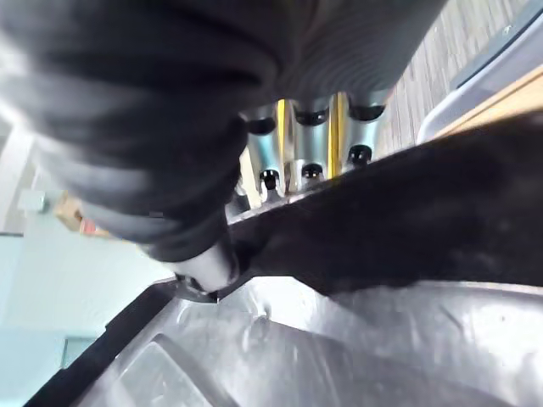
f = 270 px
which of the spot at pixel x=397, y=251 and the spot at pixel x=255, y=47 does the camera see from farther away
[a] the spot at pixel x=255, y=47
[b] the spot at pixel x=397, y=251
[b]

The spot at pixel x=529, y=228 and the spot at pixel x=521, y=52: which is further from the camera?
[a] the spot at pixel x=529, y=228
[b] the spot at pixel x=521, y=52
[b]

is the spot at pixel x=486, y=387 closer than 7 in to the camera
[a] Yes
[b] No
[a]

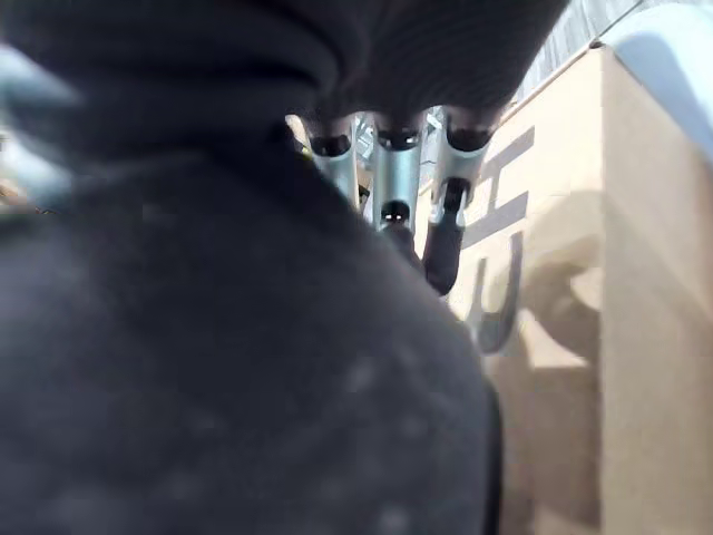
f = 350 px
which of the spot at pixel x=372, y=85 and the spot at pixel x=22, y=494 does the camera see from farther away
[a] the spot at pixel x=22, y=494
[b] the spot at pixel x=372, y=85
[b]

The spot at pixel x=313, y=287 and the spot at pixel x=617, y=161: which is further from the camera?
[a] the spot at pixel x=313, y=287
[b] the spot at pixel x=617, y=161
[b]

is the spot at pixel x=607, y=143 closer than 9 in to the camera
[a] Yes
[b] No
[a]

